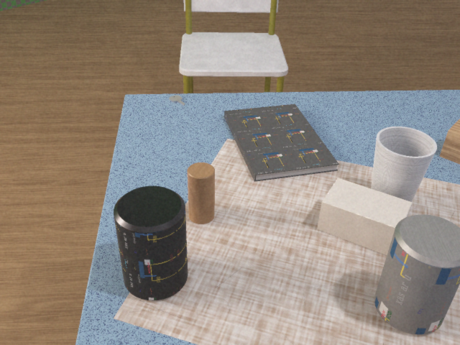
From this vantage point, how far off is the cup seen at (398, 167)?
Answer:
Approximately 610 millimeters.
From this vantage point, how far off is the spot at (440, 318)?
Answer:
Approximately 504 millimeters.
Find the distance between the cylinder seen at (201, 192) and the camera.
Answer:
Approximately 616 millimeters.
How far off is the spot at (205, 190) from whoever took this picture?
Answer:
Approximately 615 millimeters.
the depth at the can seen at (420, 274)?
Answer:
Approximately 466 millimeters.
